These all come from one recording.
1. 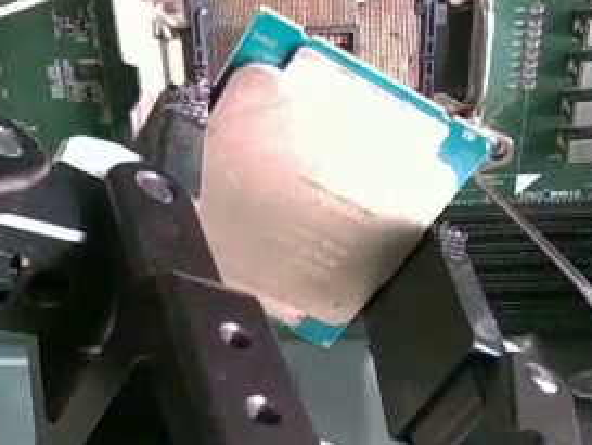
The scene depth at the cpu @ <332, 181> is fifteen centimetres.
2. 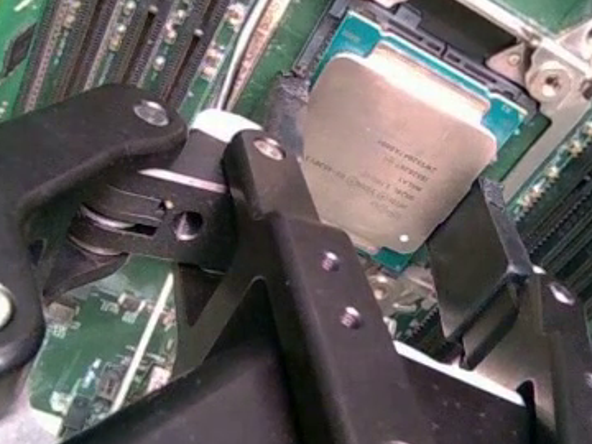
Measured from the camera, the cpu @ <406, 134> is fourteen centimetres away.
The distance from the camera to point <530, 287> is twelve centimetres.
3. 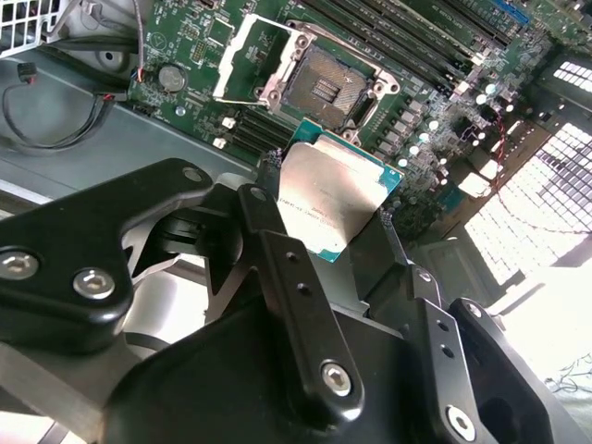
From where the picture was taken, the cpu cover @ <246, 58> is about twenty-eight centimetres away.
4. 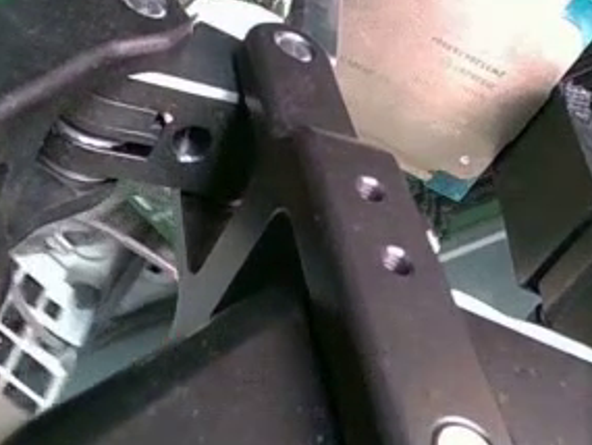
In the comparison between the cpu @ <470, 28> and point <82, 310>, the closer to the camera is the cpu @ <470, 28>.
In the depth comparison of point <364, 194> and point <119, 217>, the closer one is point <364, 194>.
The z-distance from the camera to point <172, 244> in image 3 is ten centimetres.
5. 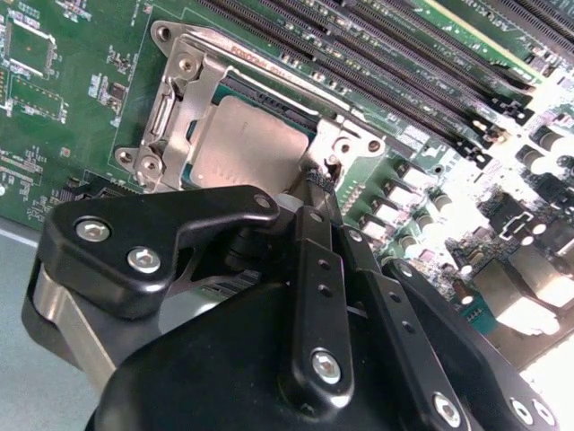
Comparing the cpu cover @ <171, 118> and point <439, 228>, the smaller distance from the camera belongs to the cpu cover @ <171, 118>.
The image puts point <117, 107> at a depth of fifteen centimetres.
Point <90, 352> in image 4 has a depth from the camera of thirty-six centimetres.
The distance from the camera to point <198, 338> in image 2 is eleven centimetres.
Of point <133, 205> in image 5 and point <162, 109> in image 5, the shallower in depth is point <133, 205> in image 5.
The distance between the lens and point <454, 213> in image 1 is twenty-four centimetres.
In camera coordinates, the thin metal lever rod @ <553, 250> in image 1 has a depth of twenty-three centimetres.
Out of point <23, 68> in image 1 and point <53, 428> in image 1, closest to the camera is point <53, 428> in image 1.
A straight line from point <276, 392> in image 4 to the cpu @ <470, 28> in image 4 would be nine centimetres long.
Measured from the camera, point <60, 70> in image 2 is fourteen centimetres away.
